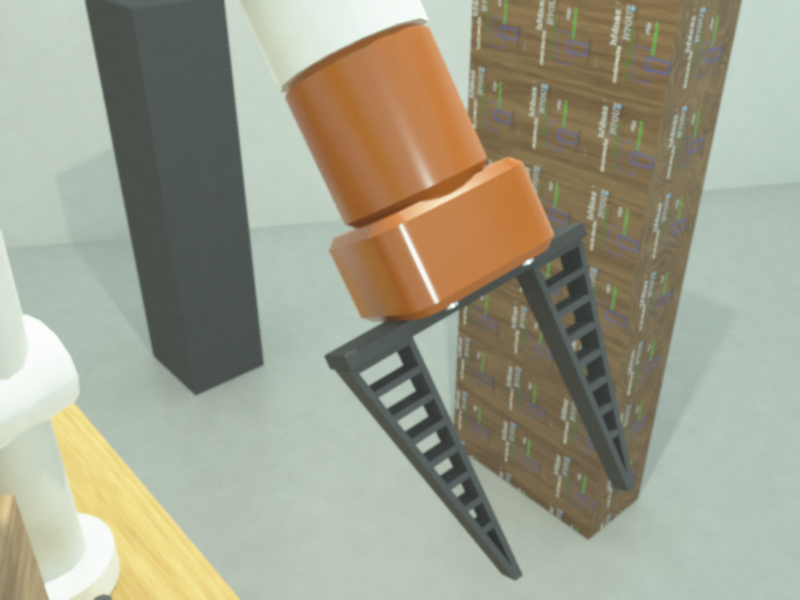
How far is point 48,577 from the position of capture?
60.4cm

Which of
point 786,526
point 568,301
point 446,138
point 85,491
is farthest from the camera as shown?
point 786,526

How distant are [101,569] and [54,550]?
0.042 meters

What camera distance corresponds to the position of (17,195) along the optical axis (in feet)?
9.646

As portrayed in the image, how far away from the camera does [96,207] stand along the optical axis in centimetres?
302.1

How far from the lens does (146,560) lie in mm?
667

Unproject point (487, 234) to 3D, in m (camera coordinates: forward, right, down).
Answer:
(0.262, 0.029, -0.022)

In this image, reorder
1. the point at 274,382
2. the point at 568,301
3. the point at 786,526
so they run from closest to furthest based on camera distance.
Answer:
1. the point at 568,301
2. the point at 786,526
3. the point at 274,382

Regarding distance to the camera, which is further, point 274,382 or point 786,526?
point 274,382

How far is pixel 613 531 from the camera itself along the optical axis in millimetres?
1803

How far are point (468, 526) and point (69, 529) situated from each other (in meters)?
0.433

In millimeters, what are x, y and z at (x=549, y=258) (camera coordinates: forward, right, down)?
(298, 56, -16)

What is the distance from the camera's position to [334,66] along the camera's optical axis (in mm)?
250

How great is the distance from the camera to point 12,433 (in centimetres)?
52.6

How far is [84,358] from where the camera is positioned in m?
2.396

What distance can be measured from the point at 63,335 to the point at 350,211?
2475 millimetres

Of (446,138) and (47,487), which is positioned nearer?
(446,138)

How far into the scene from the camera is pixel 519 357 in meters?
1.743

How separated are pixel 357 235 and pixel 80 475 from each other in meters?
0.600

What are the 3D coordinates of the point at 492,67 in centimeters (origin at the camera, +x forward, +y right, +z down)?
(151.7, 17.7, -44.6)

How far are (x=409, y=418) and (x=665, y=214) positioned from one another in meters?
0.980

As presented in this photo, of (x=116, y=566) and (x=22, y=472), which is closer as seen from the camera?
(x=22, y=472)

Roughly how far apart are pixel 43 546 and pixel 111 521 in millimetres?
118
